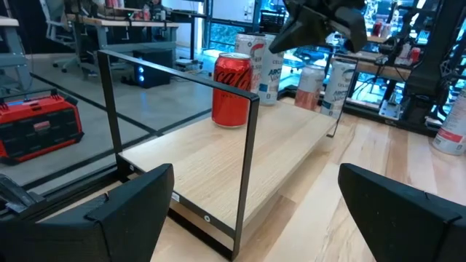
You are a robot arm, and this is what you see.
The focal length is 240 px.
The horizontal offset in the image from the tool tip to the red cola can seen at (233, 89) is 1.2 cm to the left.
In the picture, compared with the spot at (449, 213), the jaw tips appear higher.
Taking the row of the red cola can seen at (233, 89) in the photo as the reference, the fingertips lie below it.
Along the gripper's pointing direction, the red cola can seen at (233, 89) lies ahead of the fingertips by 8.3 cm.
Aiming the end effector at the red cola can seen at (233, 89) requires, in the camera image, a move up.
